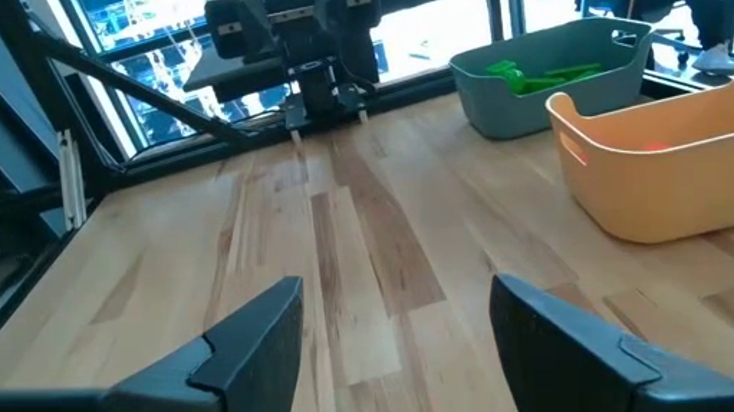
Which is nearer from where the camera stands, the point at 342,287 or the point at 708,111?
the point at 342,287

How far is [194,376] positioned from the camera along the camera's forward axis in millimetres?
62

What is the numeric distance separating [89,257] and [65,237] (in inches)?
4.24

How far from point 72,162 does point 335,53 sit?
0.417m

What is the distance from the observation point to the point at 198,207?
1.908ft

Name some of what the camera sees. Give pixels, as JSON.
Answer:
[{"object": "green blocks", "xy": [516, 76]}]

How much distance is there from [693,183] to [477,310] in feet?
0.511

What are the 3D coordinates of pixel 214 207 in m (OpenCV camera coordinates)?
(-0.188, 0.002, 0.569)

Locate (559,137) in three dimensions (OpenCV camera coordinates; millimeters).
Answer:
(157, -56, 384)

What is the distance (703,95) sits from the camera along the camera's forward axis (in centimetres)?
41.2

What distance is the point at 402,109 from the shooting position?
72.9 centimetres

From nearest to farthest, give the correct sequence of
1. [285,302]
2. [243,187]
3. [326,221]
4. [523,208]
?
[285,302] < [523,208] < [326,221] < [243,187]

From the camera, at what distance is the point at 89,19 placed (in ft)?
11.421

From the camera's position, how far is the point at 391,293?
1.144 feet

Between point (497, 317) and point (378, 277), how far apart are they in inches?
10.75

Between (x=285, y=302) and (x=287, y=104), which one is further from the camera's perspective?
(x=287, y=104)

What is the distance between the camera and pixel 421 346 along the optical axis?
29.6 centimetres

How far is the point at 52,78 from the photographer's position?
63.0 centimetres
